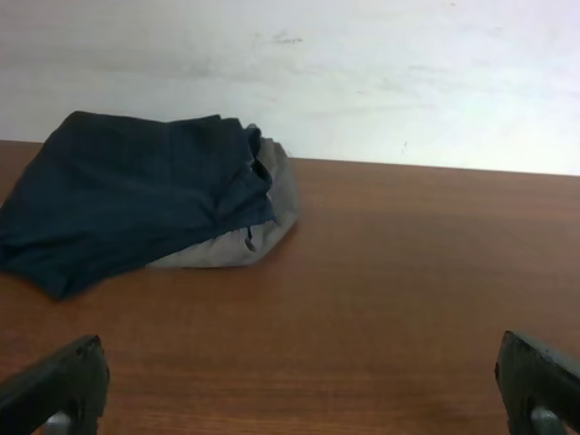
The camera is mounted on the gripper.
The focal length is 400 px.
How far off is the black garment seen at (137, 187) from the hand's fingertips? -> 13.6 inches
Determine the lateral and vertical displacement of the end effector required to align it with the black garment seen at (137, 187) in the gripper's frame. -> left by 6.5 inches, down by 3.1 inches
